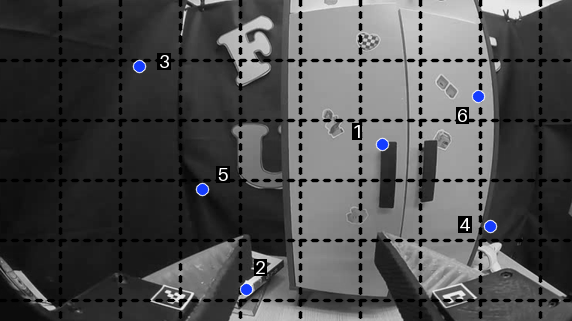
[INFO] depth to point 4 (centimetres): 87.4
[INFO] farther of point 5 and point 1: point 5
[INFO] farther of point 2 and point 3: point 3
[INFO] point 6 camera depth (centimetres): 35.9
